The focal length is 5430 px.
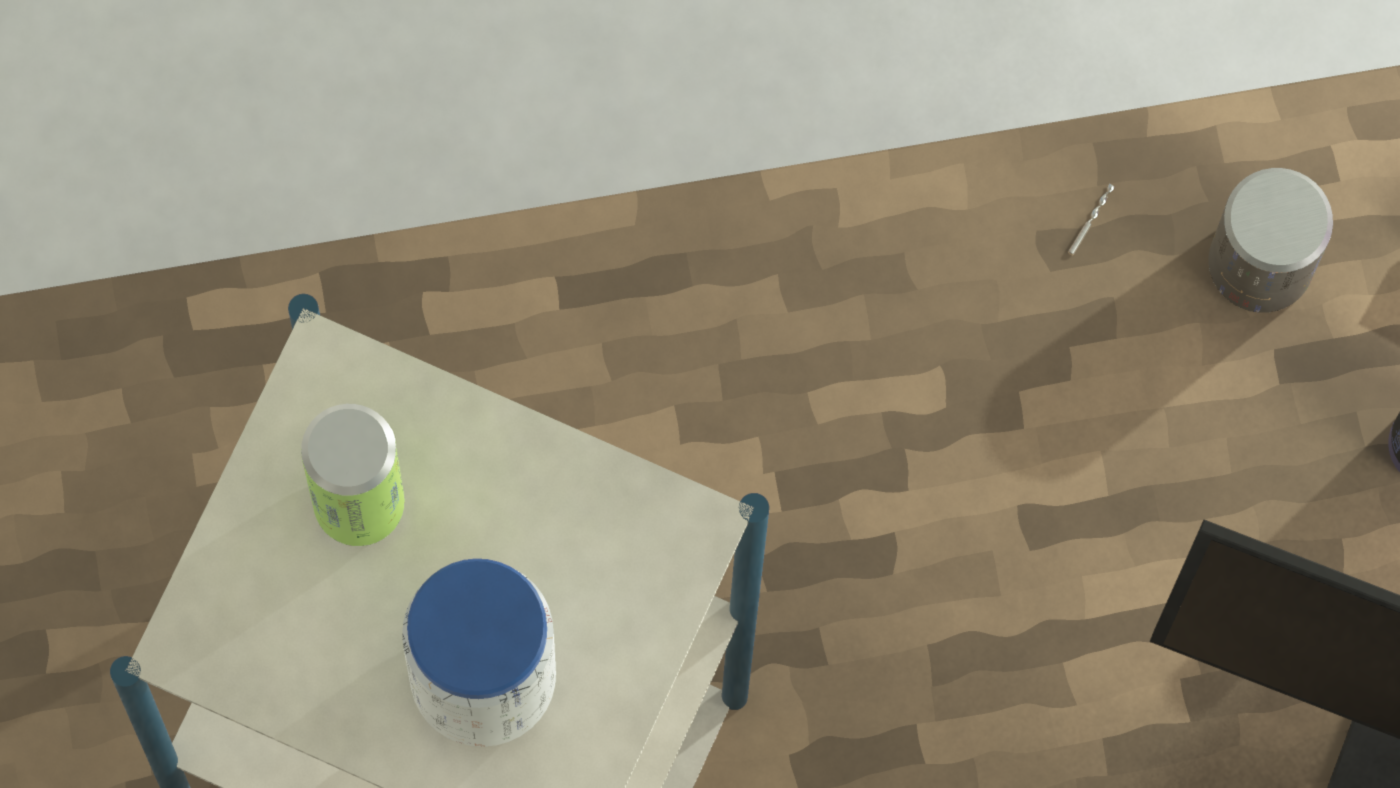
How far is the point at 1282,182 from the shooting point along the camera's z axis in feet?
12.12

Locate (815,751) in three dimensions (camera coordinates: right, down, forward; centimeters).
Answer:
(7.9, 24.3, 370.1)

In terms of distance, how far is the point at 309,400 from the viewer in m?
3.19

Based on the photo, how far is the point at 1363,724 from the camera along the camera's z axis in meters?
3.59

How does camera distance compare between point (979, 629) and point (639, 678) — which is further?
point (979, 629)

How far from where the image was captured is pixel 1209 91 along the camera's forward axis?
15.242 ft

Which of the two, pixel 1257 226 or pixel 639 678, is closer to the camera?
pixel 639 678

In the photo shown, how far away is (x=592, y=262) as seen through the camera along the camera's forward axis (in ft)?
12.42

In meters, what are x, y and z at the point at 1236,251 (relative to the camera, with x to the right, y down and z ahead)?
(0.364, -0.097, 3.685)

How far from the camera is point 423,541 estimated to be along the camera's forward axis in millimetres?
3167

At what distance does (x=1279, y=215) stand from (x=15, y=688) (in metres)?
0.92

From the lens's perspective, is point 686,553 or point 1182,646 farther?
point 1182,646

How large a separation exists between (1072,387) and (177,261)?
108.8 cm

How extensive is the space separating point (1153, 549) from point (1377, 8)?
1060 millimetres

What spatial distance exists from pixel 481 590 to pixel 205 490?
0.76 metres

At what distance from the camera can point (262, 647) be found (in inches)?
124.00

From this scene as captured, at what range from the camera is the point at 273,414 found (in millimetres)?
3185
